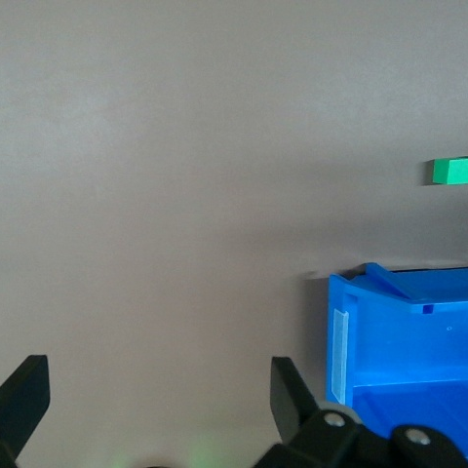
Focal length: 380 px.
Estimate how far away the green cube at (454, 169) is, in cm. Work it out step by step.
Real size: about 3.5 cm
Edges: (454, 158), (454, 183)
Size in the image = 183 - 158 = 25 px
Distance from the camera = focal length * real size / size in the image = 380 * 3.5 / 25 = 53.2 cm
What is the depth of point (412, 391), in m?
0.628
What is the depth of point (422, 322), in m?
0.611
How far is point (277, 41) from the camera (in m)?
0.517
